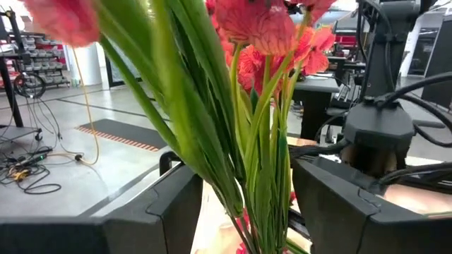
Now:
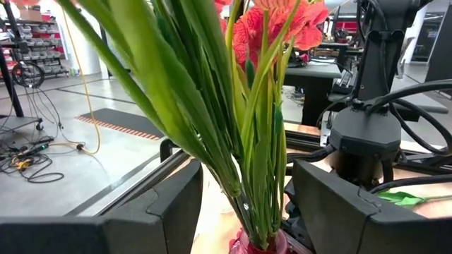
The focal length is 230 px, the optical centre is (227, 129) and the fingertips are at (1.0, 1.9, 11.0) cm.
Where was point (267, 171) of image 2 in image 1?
[271, 195]
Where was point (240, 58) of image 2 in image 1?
[246, 84]
